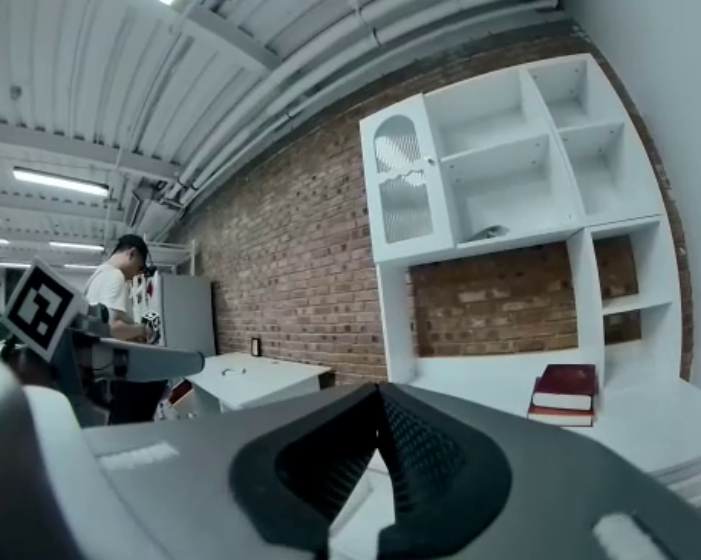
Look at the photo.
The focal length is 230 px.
Given 300 cm, is the spot at column 331, row 274 nearer the camera than that?
Yes
Depth reading at the spot at column 320, row 57 (cm)?
118 cm
Which one is deeper in the image, the spot at column 213, row 366 or the spot at column 461, row 233?
The spot at column 213, row 366
Distance from the spot at column 531, row 239 to the spot at column 461, row 233 (cm)?
29 cm
dist the spot at column 213, row 366 to the spot at column 320, row 57 (cm)?
225 cm
Where along the depth axis is the spot at column 230, row 338, counting from the camera (cm)?
210 cm
Give me the depth of the spot at column 531, row 239. Measure in cm.
59 cm
